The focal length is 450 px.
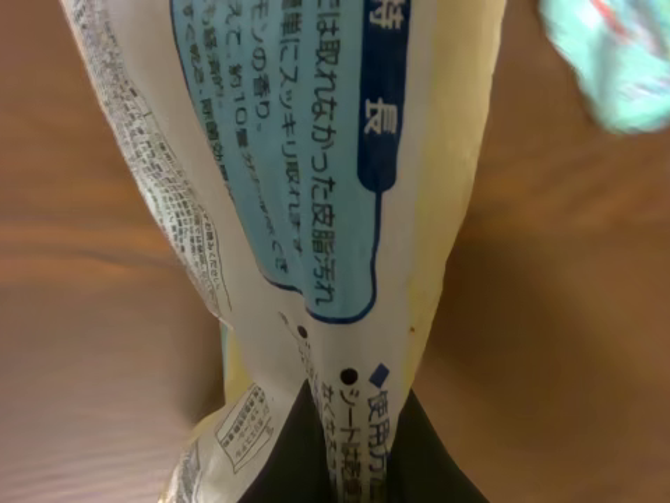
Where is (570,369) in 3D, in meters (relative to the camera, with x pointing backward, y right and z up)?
(-0.279, 0.147, -0.074)

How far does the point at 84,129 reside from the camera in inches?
8.92

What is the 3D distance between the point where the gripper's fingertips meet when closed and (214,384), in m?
0.146

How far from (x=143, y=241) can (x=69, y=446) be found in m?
0.098

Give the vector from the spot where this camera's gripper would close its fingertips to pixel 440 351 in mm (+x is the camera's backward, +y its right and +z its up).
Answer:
(-164, 59, -23)

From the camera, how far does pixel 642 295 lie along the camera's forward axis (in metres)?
0.303

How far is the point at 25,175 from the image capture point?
0.217 meters

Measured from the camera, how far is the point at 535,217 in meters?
0.289

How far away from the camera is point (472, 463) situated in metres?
0.253

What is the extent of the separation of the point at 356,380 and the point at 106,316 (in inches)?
7.43

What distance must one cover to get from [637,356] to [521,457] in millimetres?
109

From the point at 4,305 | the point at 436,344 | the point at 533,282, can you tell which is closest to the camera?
the point at 4,305

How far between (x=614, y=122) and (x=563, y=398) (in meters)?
0.187

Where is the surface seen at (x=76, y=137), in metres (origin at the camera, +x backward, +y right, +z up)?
(-0.225, -0.128, 0.056)

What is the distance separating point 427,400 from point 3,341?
0.210 meters

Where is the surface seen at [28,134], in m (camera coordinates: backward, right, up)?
(-0.220, -0.148, 0.056)

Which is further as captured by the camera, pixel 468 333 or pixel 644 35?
pixel 644 35

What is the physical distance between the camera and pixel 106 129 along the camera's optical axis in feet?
0.752

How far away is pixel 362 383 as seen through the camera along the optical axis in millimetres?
65

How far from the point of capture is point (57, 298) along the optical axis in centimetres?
21.2

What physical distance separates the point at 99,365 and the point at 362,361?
19.1 cm

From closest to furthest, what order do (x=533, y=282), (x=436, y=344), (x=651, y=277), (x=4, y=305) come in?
(x=4, y=305) < (x=436, y=344) < (x=533, y=282) < (x=651, y=277)

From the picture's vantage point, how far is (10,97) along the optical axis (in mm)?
221

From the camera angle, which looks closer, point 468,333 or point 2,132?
point 2,132

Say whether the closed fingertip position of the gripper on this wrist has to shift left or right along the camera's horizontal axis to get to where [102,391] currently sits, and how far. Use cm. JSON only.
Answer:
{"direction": "left", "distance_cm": 10.9}

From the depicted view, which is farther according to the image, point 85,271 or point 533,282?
point 533,282

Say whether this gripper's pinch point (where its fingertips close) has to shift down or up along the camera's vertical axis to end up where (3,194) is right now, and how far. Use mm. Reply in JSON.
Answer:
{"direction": "up", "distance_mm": 61}
